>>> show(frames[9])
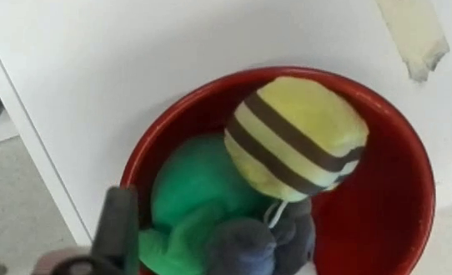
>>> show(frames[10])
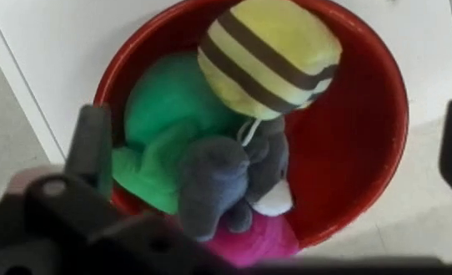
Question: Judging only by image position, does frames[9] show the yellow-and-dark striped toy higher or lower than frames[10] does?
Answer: lower

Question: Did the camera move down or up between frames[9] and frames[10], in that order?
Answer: down

